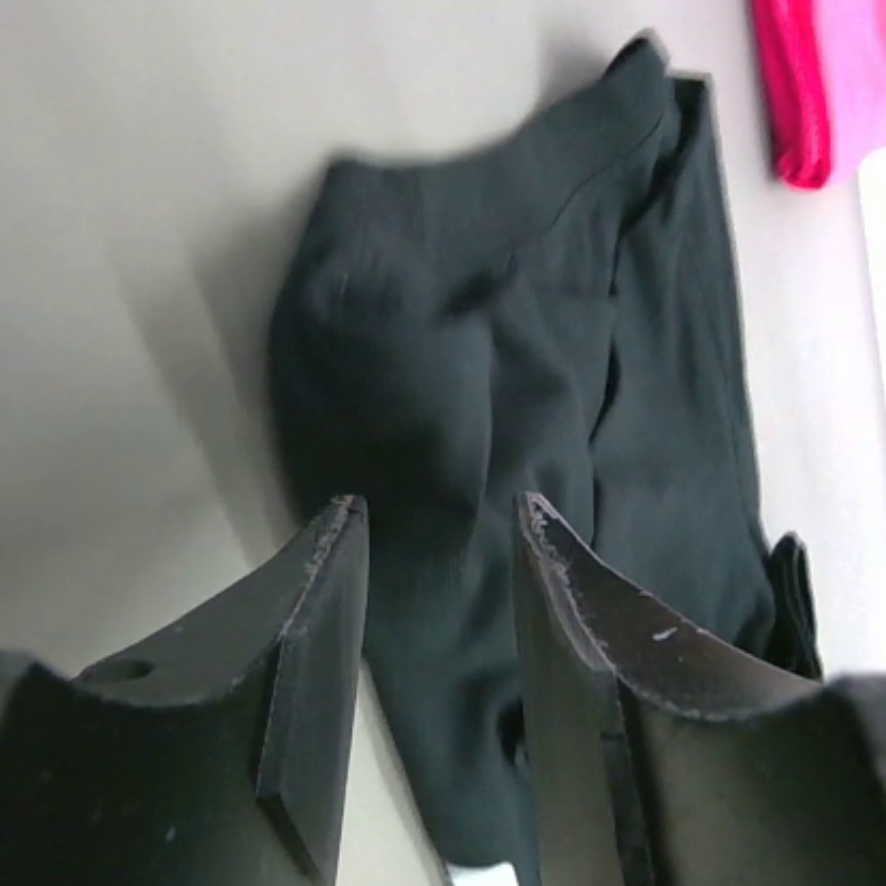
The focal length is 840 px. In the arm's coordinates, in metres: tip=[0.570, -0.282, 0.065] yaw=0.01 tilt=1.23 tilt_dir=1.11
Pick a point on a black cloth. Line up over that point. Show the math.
Black cloth: pixel (509, 319)
Going straight down, the gripper lands at: (307, 514)
Offset right in the image ≈ 0.045 m
Offset up in the image ≈ 0.046 m
Image right, in the arm's axes = (cos(yaw), sin(yaw)) = (cos(0.01), sin(0.01)) = (1.000, 0.010)
Image up, in the arm's axes = (-sin(yaw), cos(yaw)) = (-0.010, 1.000)
Move = offset right * image right + offset up * image up = 0.045 * (1.000, 0.010) + 0.046 * (-0.010, 1.000) = (0.045, 0.046) m
Target = tip + move = (0.570, -0.282) + (0.045, 0.046) = (0.615, -0.236) m
Length of the move = sqrt(0.045^2 + 0.046^2) = 0.064 m
Lined up already (within 0.02 m)? 0.064 >= 0.02, so no
